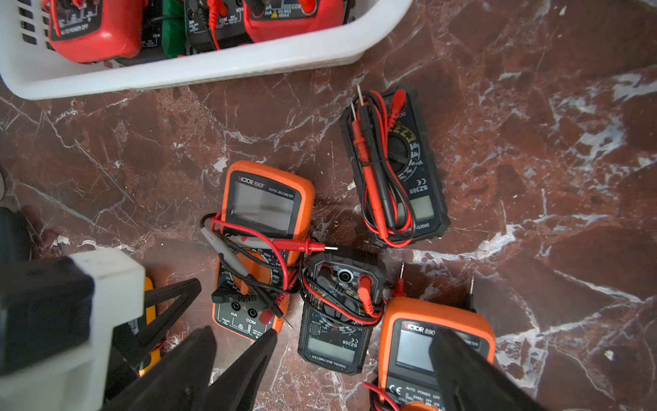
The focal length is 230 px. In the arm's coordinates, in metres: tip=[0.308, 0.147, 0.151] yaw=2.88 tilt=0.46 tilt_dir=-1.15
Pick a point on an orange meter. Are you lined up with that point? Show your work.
Orange meter: pixel (414, 319)
Spot straight below the gripper: (359, 258)
Error right in the picture: about 0.045 m
Error up in the picture: about -0.042 m
Picture right, in the arm's axes = (cos(yaw), sin(yaw)) = (cos(2.88), sin(2.88)) = (-0.966, 0.259)
Picture up, in the arm's axes = (-sin(yaw), cos(yaw)) = (-0.259, -0.966)
Move = error right * picture right + error up * picture up = 0.045 * (-0.966, 0.259) + (-0.042) * (-0.259, -0.966) = (-0.033, 0.052) m
Goal = tip + move = (0.308, 0.147) + (-0.033, 0.052) = (0.275, 0.199) m
Length of the move = sqrt((-0.033)^2 + 0.052^2) = 0.062 m
Lined up (within 0.02 m)? 0.062 >= 0.02, so no
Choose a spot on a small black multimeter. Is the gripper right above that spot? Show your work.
Small black multimeter: pixel (334, 343)
Spot straight below the gripper: (359, 258)
Error right in the picture: about -0.022 m
Error up in the picture: about -0.083 m
Picture right, in the arm's axes = (cos(yaw), sin(yaw)) = (cos(2.88), sin(2.88)) = (-0.966, 0.259)
Picture up, in the arm's axes = (-sin(yaw), cos(yaw)) = (-0.259, -0.966)
Move = error right * picture right + error up * picture up = -0.022 * (-0.966, 0.259) + (-0.083) * (-0.259, -0.966) = (0.043, 0.074) m
Goal = tip + move = (0.308, 0.147) + (0.043, 0.074) = (0.351, 0.221) m
Length of the move = sqrt(0.043^2 + 0.074^2) = 0.086 m
Lined up (within 0.02 m)? 0.086 >= 0.02, so no
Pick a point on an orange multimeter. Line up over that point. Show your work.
Orange multimeter: pixel (268, 196)
Spot straight below the gripper: (359, 258)
Error right in the picture: about -0.079 m
Error up in the picture: about 0.047 m
Picture right, in the arm's axes = (cos(yaw), sin(yaw)) = (cos(2.88), sin(2.88)) = (-0.966, 0.259)
Picture up, in the arm's axes = (-sin(yaw), cos(yaw)) = (-0.259, -0.966)
Move = error right * picture right + error up * picture up = -0.079 * (-0.966, 0.259) + 0.047 * (-0.259, -0.966) = (0.064, -0.066) m
Goal = tip + move = (0.308, 0.147) + (0.064, -0.066) = (0.372, 0.081) m
Length of the move = sqrt(0.064^2 + (-0.066)^2) = 0.092 m
Lined up to begin with (within 0.02 m)? 0.092 >= 0.02, so no
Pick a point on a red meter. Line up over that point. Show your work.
Red meter: pixel (279, 19)
Spot straight below the gripper: (359, 258)
Error right in the picture: about -0.059 m
Error up in the picture: about 0.169 m
Picture right, in the arm's axes = (cos(yaw), sin(yaw)) = (cos(2.88), sin(2.88)) = (-0.966, 0.259)
Picture up, in the arm's axes = (-sin(yaw), cos(yaw)) = (-0.259, -0.966)
Move = error right * picture right + error up * picture up = -0.059 * (-0.966, 0.259) + 0.169 * (-0.259, -0.966) = (0.013, -0.179) m
Goal = tip + move = (0.308, 0.147) + (0.013, -0.179) = (0.321, -0.032) m
Length of the move = sqrt(0.013^2 + (-0.179)^2) = 0.179 m
Lined up to begin with (within 0.02 m)? 0.179 >= 0.02, so no
